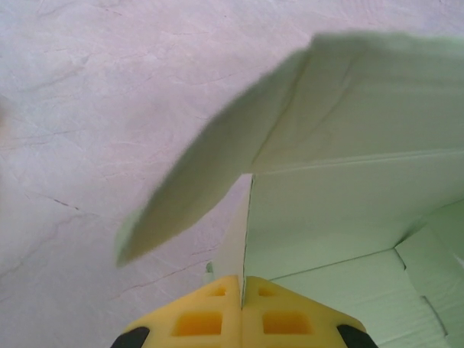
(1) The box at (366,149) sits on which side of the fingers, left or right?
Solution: right
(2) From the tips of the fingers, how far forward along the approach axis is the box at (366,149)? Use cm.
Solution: 3.9
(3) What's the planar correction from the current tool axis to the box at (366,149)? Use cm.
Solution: 4.7 right; 3.3 up
